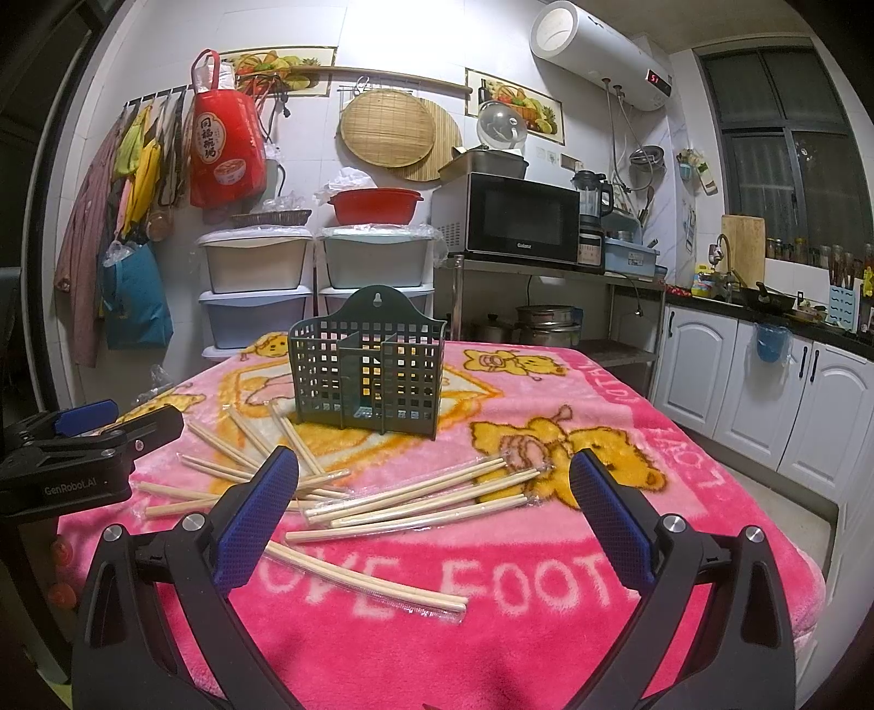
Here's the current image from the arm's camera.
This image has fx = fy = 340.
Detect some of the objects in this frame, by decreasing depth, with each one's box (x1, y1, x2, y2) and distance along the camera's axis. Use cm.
- stainless steel pot: [472, 313, 513, 344]; 129.6 cm
- plastic storage box: [604, 238, 660, 278]; 127.9 cm
- stainless steel pot: [516, 305, 576, 329]; 117.8 cm
- wooden cutting board: [391, 99, 463, 182]; 117.1 cm
- stainless steel pot: [519, 323, 581, 348]; 116.7 cm
- black blender: [571, 170, 613, 274]; 113.4 cm
- wooden cutting board: [340, 89, 435, 167]; 106.5 cm
- black microwave oven: [431, 173, 604, 273]; 95.9 cm
- plastic storage box: [318, 286, 434, 318]; 92.2 cm
- red plastic basin: [329, 188, 423, 226]; 89.6 cm
- plastic storage box: [316, 226, 434, 289]; 88.4 cm
- plastic storage box: [199, 287, 312, 350]; 83.4 cm
- plastic storage box: [197, 226, 312, 294]; 81.2 cm
- red bag: [190, 49, 266, 209]; 75.2 cm
- dark green plastic basket: [288, 286, 446, 439]; 36.1 cm

